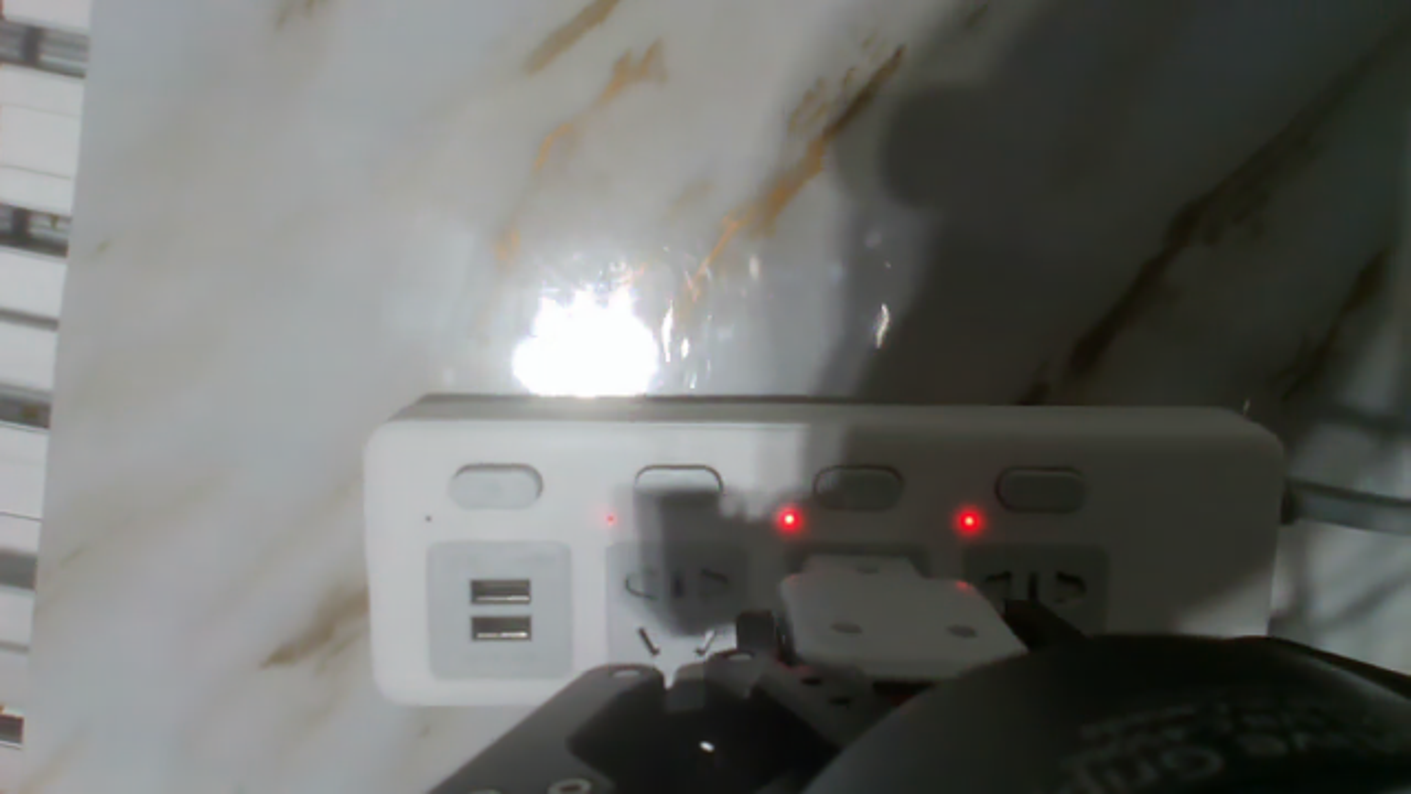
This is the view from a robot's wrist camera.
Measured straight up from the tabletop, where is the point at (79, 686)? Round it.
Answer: It's 0 cm up.
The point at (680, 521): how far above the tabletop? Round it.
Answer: Its height is 5 cm.
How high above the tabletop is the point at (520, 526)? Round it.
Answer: Its height is 4 cm.
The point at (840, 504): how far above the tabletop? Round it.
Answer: It's 5 cm up.
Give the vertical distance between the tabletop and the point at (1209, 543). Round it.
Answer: It's 5 cm up.
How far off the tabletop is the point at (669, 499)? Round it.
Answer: It's 5 cm up.
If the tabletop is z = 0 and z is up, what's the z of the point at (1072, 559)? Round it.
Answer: It's 5 cm up.
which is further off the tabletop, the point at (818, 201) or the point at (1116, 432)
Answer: It's the point at (1116, 432).
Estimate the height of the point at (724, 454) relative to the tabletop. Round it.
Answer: Its height is 5 cm.
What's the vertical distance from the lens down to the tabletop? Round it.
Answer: The camera is at 26 cm.
